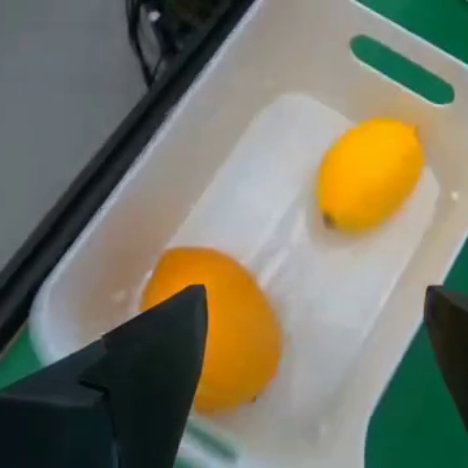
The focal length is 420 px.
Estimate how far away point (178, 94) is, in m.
0.255
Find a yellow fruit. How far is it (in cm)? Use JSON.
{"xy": [372, 172], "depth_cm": 21.3}
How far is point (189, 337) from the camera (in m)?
0.090
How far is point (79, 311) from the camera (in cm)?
16.5
